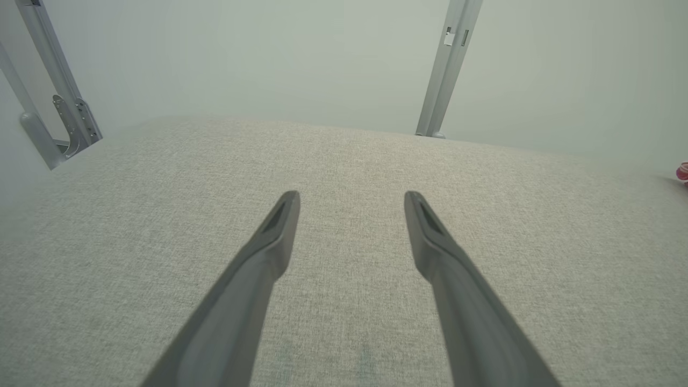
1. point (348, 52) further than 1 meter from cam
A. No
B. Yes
A
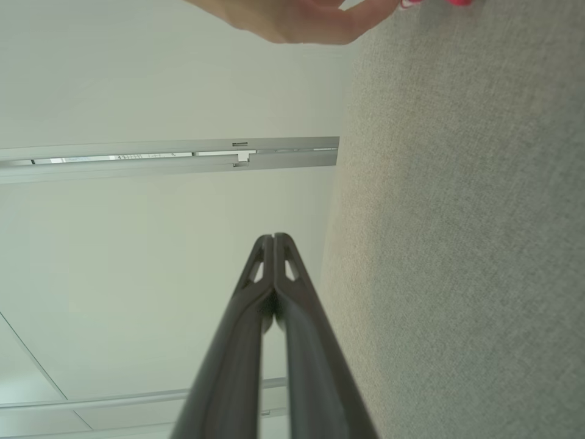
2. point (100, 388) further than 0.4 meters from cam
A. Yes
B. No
A
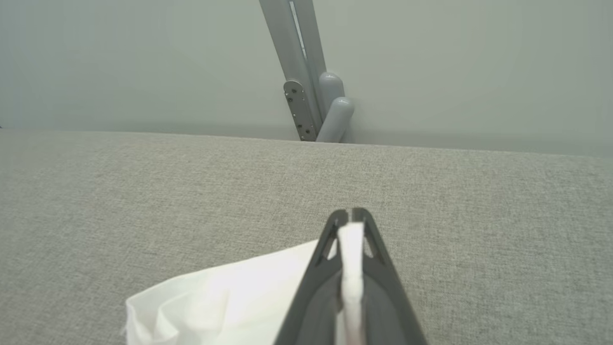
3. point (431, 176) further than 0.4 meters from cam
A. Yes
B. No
B
